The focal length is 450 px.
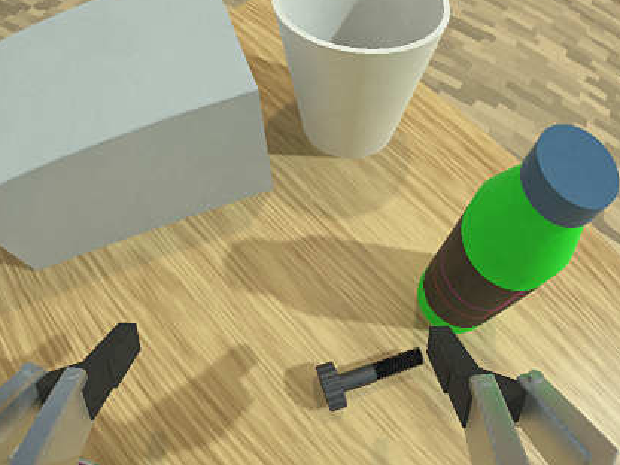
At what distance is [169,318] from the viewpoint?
0.235 m

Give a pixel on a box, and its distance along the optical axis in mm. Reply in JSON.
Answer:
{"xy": [109, 122], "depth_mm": 180}

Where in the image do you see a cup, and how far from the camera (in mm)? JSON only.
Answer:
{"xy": [364, 15], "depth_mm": 246}

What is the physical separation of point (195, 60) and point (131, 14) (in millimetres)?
61

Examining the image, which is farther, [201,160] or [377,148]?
[377,148]

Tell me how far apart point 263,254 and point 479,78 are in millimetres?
207

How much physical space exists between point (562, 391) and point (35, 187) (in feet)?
0.965

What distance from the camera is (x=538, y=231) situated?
0.130 m

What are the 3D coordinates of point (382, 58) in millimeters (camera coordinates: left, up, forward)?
(-31, 75, 182)

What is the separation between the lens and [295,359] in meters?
0.226

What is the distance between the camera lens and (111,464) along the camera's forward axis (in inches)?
7.92

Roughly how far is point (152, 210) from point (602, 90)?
0.356 m

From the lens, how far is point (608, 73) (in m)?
0.318

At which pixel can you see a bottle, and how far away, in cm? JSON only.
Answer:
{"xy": [519, 230], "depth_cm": 13.5}

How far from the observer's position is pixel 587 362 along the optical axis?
221mm

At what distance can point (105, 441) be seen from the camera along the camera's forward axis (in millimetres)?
206

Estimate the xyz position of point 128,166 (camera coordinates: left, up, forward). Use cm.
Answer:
(8.5, 3.1, 19.8)

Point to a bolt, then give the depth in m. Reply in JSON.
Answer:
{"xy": [362, 376], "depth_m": 0.206}

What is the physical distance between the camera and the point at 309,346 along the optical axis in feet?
0.751
